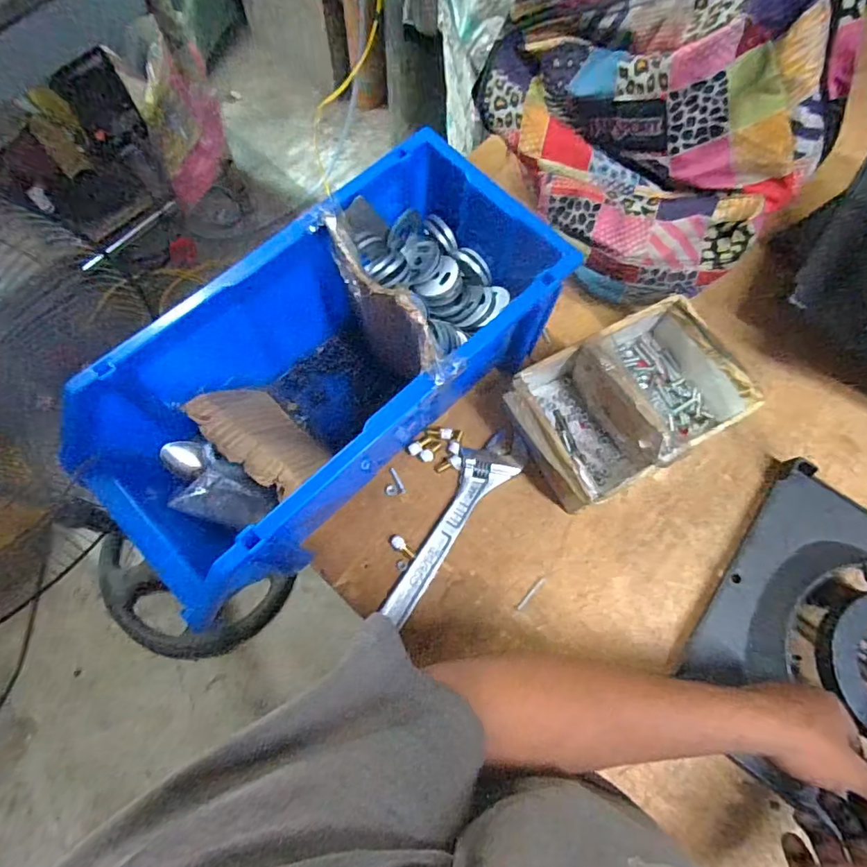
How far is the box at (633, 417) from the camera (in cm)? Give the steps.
Edge pixels: (529, 455), (726, 348)
Real size ≈ 24.0 cm
Size in the image = √((726 − 529)² + (455 − 348)²) = 224 px
Focal length ≈ 510 px
Distance from the camera = focal length × real size ÷ size in the image = 510 × 24.0 ÷ 224 = 54.6 cm
